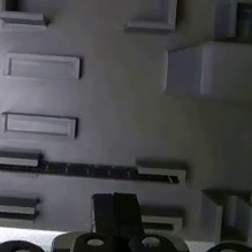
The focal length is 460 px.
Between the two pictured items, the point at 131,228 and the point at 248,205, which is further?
the point at 248,205

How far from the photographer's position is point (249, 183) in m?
0.380

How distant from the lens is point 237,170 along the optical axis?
37.7 cm

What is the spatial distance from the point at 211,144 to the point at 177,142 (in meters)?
0.027

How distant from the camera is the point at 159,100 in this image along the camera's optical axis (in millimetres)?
362

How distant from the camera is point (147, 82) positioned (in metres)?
0.359

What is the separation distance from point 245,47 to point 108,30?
0.491ft

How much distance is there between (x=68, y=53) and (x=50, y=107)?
0.045 metres

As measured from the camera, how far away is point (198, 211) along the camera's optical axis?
37.6 cm

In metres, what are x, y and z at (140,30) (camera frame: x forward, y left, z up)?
(0.343, -0.011, 0.073)

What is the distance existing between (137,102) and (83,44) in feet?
0.205

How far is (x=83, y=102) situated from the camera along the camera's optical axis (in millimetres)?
355

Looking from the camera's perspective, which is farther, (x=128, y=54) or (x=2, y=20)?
(x=128, y=54)

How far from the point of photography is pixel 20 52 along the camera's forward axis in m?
0.345

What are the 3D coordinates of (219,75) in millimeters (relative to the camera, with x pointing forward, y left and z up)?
(225, -45, 25)

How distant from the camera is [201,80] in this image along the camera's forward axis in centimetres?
22.9

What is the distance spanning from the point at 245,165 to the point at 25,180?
0.174 m

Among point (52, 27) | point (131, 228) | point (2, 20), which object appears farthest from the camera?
point (52, 27)

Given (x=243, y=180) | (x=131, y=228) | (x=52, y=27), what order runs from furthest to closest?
1. (x=243, y=180)
2. (x=52, y=27)
3. (x=131, y=228)

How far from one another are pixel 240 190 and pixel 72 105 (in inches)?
5.84

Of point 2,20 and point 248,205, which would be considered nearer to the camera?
point 2,20

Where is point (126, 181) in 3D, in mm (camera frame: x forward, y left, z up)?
(365, 1, -42)

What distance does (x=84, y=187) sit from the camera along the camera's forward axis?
0.363m
